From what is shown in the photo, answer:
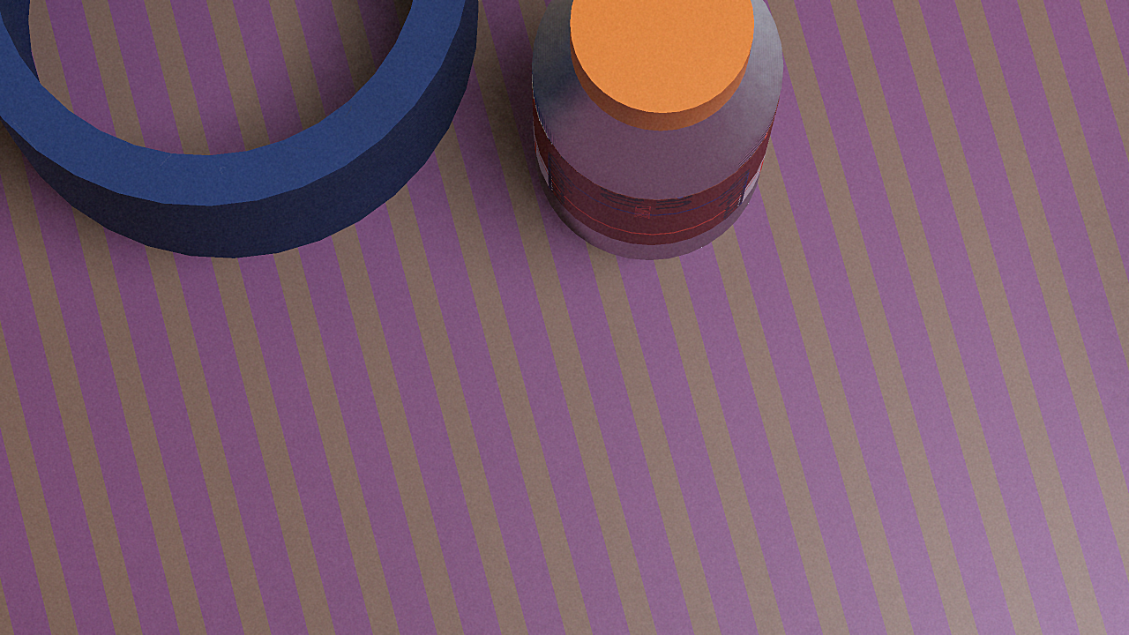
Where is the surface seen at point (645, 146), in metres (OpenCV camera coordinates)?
(0.013, -0.029, 0.618)

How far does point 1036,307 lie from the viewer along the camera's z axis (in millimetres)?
689

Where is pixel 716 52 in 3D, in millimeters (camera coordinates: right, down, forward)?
(25, -43, 602)

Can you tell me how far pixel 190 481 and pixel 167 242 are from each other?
0.044 meters

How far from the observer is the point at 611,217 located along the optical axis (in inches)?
25.87

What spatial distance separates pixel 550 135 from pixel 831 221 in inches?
3.14

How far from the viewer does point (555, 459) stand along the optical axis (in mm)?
684

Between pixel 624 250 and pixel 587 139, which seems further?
pixel 624 250

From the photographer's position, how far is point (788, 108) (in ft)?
2.281

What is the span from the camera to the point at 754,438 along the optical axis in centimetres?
68.4

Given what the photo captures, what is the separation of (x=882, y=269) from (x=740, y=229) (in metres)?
0.027

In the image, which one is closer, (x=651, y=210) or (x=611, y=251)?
(x=651, y=210)

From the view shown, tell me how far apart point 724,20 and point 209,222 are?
109mm

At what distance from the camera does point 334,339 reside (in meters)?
0.688

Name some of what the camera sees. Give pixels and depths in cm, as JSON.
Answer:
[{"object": "bottle", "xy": [653, 117], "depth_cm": 60.4}]

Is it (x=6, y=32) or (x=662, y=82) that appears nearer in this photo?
(x=662, y=82)

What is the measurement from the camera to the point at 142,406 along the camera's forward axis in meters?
0.685

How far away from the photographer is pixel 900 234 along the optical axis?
69.1cm
